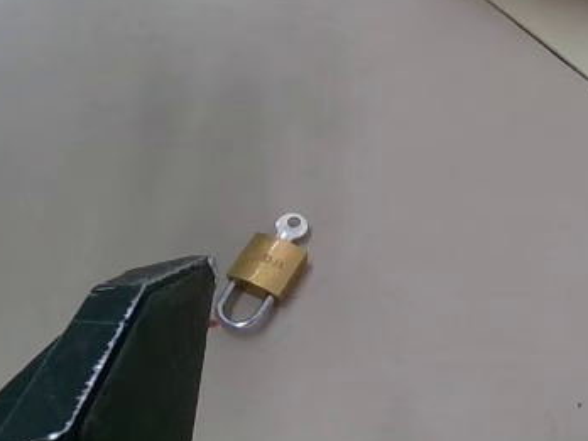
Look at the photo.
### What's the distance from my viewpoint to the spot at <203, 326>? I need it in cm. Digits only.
10.0

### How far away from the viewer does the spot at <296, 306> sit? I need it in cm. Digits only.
25.4

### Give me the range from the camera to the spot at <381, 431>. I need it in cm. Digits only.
22.0

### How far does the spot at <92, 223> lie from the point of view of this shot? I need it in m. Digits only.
0.289

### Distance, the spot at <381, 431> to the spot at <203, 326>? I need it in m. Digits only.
0.139

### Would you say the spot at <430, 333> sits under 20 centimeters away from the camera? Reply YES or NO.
NO

